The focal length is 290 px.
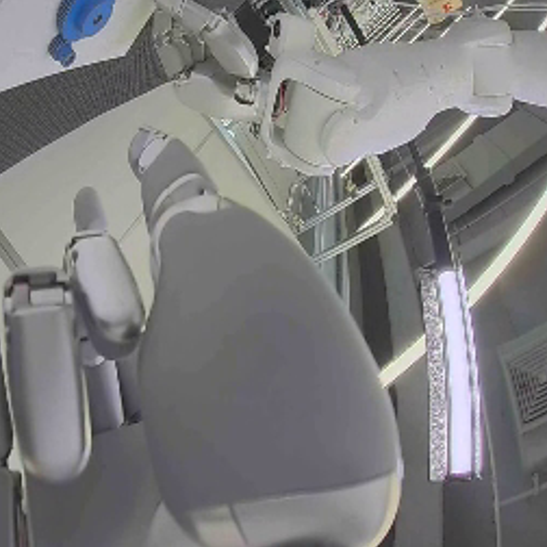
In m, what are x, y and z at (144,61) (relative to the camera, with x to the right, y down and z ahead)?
(-0.211, -0.304, 0.427)

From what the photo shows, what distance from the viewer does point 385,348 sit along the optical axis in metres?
2.553

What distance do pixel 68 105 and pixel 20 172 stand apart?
686 mm

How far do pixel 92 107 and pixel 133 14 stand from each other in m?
0.196

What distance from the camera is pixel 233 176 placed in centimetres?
140.0

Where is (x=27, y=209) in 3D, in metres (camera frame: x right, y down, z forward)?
(-0.807, -0.168, 0.724)

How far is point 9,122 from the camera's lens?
0.682ft

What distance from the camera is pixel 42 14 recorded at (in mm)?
140

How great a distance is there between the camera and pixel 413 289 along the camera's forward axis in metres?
2.639

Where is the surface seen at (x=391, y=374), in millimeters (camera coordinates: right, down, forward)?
(639, 418, 1516)

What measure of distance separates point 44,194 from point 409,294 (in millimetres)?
2797

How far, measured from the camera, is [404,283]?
2.720m

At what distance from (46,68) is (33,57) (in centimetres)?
3.3

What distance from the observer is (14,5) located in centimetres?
10.8

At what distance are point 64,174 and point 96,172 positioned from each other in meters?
0.137

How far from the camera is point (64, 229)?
0.838m

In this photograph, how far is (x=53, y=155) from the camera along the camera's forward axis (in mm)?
811

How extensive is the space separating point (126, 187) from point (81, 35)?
0.994m
